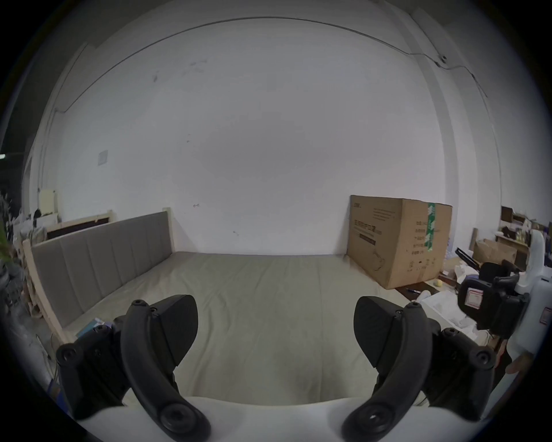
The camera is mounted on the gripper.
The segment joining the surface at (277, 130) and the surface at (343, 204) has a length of 79.6 cm.
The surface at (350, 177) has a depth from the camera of 122.7 cm.
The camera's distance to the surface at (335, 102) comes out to 111.2 cm.
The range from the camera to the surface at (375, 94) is 107.3 cm.
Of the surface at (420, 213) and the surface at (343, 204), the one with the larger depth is the surface at (343, 204).
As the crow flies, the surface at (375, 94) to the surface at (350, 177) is 96.2 cm.
